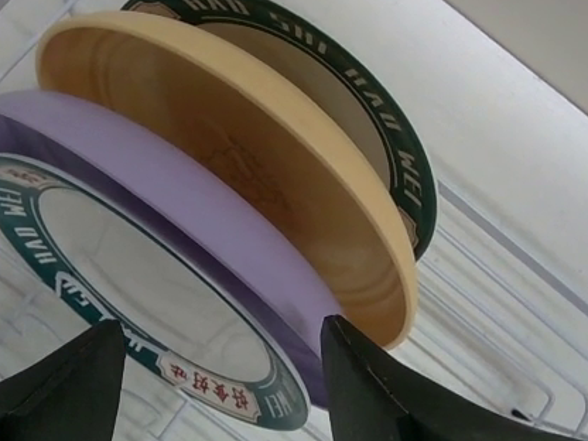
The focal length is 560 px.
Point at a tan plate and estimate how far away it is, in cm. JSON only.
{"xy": [151, 68], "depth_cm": 22.8}
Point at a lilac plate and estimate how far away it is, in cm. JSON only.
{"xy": [115, 161], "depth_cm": 15.7}
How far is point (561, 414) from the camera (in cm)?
38.7
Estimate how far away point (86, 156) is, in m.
0.155
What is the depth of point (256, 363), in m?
0.258
